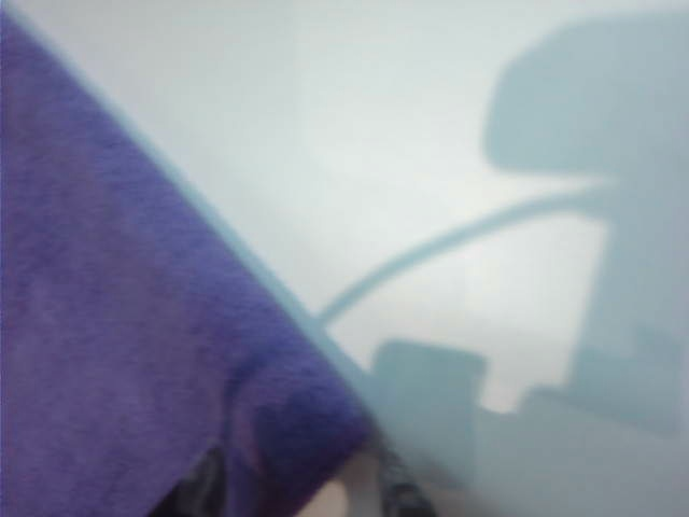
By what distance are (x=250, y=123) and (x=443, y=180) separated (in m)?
0.055

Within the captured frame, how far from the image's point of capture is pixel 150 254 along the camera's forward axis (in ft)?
0.478

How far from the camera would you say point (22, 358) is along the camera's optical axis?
6.98 inches

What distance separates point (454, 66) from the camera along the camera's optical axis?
0.107 metres

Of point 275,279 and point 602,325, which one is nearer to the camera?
point 602,325

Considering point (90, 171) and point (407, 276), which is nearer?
point (407, 276)

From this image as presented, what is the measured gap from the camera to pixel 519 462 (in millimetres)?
113

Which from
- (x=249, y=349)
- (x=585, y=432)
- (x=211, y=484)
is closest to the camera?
(x=211, y=484)

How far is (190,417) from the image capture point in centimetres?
14.6

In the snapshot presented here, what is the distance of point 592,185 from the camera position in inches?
3.90

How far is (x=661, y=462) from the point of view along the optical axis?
100mm

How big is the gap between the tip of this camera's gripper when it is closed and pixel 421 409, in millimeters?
36

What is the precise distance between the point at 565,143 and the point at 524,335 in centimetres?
4.2

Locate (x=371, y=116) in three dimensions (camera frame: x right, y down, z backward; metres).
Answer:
(0.005, -0.033, -0.117)

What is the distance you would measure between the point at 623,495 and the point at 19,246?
193 millimetres

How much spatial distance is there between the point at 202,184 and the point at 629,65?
10.7cm

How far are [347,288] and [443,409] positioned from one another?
38mm

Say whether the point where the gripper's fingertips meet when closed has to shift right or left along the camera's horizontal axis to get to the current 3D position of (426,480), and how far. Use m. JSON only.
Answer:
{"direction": "right", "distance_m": 0.028}

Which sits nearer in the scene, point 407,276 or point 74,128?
point 407,276

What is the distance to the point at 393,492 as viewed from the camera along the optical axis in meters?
0.082

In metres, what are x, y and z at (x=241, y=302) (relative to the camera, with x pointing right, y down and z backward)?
(-0.030, 0.012, -0.133)

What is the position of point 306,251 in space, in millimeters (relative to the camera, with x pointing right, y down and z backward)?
(-12, -1, -129)

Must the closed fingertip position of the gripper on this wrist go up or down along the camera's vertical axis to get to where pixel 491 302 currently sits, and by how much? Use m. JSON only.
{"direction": "up", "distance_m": 0.027}

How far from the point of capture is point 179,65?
139mm

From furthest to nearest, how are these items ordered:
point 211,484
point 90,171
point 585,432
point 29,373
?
1. point 29,373
2. point 90,171
3. point 585,432
4. point 211,484

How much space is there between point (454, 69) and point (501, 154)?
0.070 feet

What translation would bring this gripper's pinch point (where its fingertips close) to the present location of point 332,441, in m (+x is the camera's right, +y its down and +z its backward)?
(0.004, 0.009, -0.028)
